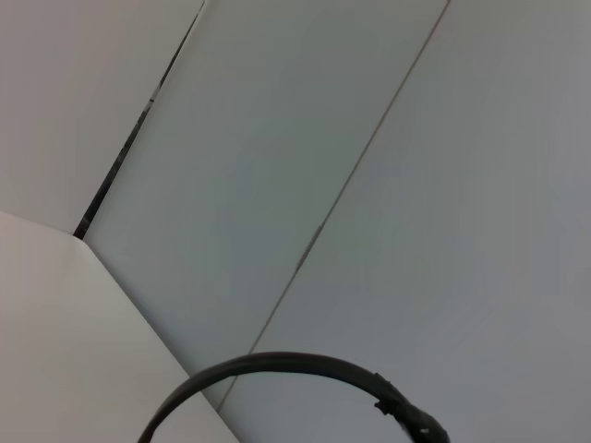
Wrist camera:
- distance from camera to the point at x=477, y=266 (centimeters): 41.3
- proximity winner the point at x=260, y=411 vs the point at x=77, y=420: point at x=77, y=420
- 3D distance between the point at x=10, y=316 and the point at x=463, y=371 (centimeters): 38.2
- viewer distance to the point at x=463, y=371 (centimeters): 39.8
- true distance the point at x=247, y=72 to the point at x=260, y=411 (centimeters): 38.3
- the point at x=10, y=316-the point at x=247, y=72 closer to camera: point at x=10, y=316
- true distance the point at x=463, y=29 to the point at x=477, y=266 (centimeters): 21.0
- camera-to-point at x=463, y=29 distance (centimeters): 48.2
